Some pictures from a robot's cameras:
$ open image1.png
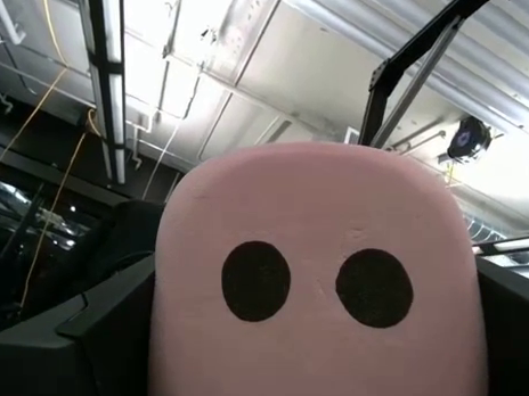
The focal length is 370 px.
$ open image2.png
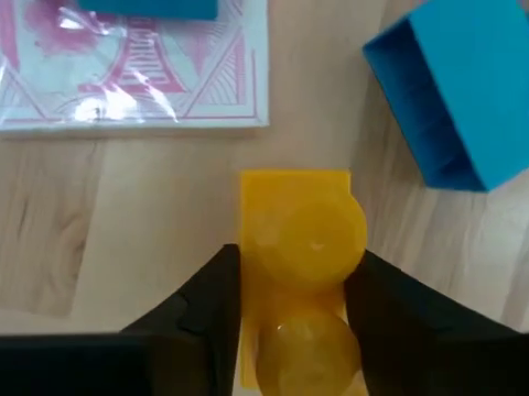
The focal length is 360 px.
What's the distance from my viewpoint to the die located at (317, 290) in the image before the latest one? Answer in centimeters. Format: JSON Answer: {"value_cm": 7.6}
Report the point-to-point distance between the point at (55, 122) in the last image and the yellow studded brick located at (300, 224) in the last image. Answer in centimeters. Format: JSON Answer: {"value_cm": 7.9}
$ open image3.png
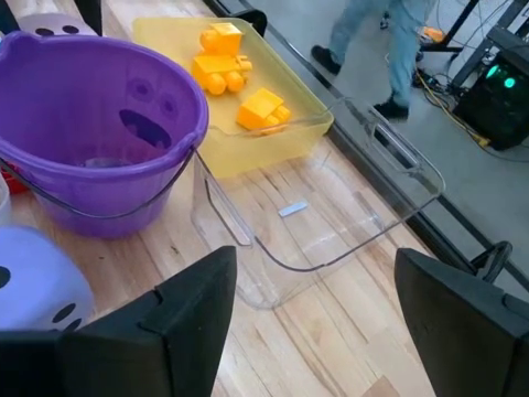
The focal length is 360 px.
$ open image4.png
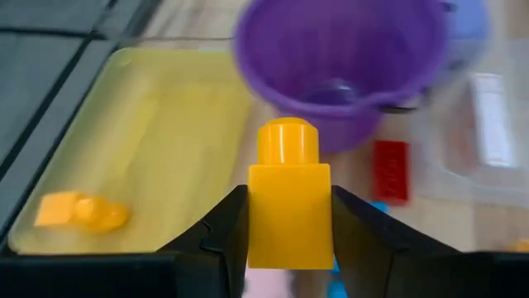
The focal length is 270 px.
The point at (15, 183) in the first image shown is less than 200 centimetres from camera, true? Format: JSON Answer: {"value": false}
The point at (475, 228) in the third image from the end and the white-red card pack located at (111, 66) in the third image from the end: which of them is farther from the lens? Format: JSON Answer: {"value": "point at (475, 228) in the third image from the end"}
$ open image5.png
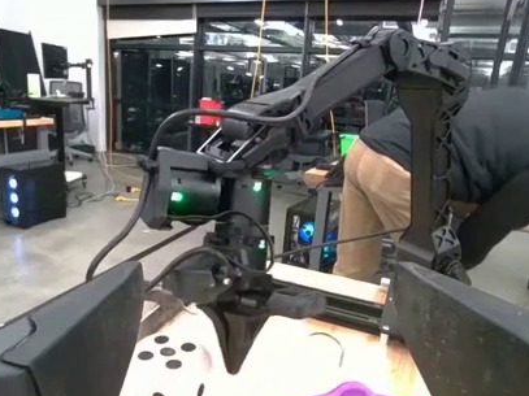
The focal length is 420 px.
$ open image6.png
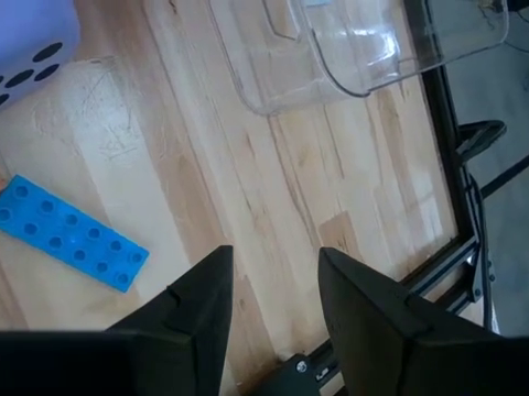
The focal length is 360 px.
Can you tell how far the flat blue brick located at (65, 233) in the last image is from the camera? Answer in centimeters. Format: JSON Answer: {"value_cm": 21.8}
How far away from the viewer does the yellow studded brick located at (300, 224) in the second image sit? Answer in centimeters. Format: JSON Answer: {"value_cm": 8.1}
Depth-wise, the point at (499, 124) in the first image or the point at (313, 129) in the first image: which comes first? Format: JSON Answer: {"value": "point at (499, 124) in the first image"}
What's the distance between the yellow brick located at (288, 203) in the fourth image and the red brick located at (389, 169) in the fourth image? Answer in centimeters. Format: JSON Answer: {"value_cm": 20.8}
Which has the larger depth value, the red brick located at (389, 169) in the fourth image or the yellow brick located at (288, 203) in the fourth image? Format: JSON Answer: {"value": "red brick"}
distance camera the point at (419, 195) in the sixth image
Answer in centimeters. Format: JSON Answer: {"value_cm": 44.4}
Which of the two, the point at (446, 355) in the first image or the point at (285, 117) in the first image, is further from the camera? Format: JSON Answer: {"value": "point at (285, 117) in the first image"}
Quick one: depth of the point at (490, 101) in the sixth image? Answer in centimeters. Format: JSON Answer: {"value_cm": 232.7}
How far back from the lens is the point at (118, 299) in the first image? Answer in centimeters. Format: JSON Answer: {"value_cm": 7.2}
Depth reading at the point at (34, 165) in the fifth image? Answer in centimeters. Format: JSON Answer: {"value_cm": 324.0}
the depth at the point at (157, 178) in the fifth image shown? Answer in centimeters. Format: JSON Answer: {"value_cm": 38.5}
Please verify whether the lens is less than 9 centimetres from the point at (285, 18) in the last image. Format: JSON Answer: {"value": false}
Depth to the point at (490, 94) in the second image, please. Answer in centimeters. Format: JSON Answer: {"value_cm": 11.3}
